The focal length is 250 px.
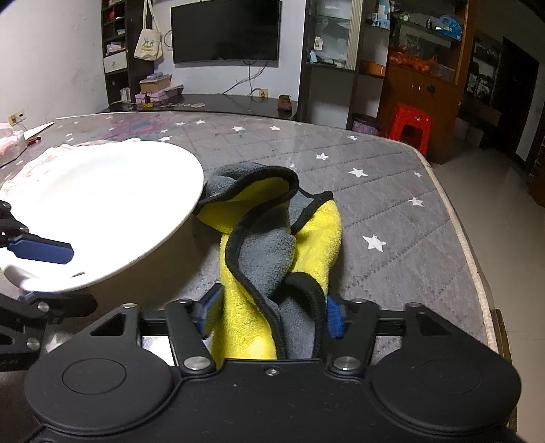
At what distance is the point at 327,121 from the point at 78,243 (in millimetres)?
2122

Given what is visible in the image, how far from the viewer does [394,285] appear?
7.26 inches

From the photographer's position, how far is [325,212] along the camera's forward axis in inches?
7.65

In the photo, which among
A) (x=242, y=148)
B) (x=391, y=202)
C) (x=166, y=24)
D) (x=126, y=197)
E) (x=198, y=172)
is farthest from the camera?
(x=166, y=24)

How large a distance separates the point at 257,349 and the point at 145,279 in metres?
0.11

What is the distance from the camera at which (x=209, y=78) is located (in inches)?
81.68

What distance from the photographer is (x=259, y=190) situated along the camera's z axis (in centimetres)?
17.0

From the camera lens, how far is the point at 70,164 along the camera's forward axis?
0.787ft

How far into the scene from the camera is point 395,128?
5.359 feet

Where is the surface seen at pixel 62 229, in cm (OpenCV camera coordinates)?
(-22.0, 0.4, 20.0)

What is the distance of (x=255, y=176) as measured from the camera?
162 millimetres

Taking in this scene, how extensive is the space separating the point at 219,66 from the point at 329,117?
1.11 metres

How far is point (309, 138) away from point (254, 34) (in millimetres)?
1958

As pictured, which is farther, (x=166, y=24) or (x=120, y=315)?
(x=166, y=24)

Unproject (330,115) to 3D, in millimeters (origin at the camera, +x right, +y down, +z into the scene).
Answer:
(489, -931, 1956)

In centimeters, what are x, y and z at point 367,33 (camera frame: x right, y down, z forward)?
(71.4, -145.0, 141.0)

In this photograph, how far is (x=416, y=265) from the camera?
0.660 ft

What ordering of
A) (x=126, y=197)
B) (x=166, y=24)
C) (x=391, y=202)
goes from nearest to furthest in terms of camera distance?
(x=126, y=197) < (x=391, y=202) < (x=166, y=24)

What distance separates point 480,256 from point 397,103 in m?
1.31

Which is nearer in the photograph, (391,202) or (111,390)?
(111,390)

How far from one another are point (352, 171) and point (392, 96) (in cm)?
190.6

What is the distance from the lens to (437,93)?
1.58m

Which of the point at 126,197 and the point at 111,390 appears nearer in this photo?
the point at 111,390
